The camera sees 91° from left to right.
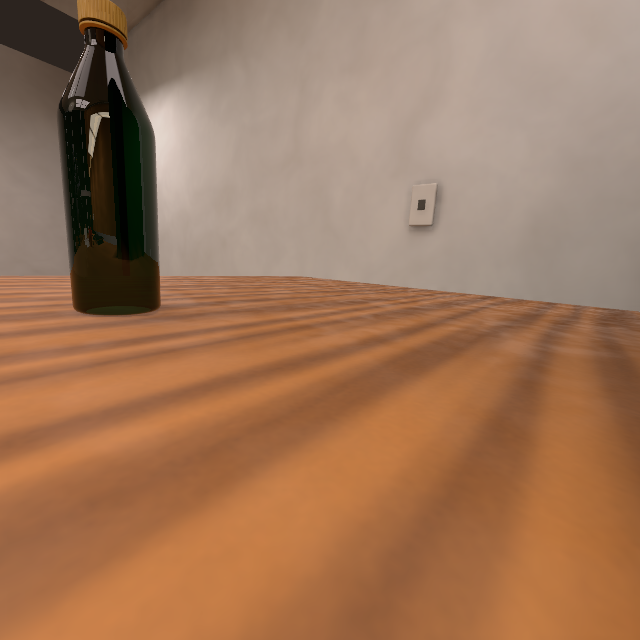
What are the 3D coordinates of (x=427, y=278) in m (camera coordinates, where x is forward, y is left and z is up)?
(1.286, -0.441, 0.170)

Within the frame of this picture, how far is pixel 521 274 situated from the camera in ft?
3.56

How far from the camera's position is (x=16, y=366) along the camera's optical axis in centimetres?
14.4

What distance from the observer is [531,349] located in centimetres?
23.9

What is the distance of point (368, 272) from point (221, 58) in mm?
1668

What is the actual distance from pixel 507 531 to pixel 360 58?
1.76 meters

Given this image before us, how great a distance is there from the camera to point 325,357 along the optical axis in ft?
0.61

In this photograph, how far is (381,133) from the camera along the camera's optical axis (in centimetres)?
134.0

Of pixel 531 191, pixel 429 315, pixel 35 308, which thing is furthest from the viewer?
pixel 531 191

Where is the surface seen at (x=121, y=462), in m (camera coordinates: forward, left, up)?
(0.084, 0.053, -0.038)

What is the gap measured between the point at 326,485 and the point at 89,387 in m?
0.11

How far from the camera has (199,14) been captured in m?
1.99

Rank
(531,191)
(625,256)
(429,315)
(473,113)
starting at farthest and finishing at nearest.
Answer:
(473,113) → (531,191) → (625,256) → (429,315)

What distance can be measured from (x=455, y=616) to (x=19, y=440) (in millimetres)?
117

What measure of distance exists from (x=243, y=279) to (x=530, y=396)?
70.4 centimetres

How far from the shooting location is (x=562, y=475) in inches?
3.55

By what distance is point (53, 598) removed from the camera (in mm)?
51

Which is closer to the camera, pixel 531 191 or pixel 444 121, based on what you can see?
pixel 531 191

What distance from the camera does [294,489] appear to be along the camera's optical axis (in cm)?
7.8

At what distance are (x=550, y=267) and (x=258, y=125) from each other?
1630mm

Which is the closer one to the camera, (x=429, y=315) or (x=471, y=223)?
(x=429, y=315)

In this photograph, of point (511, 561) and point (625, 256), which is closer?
point (511, 561)

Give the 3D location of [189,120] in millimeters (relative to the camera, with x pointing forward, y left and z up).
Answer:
(2183, 908, 1389)
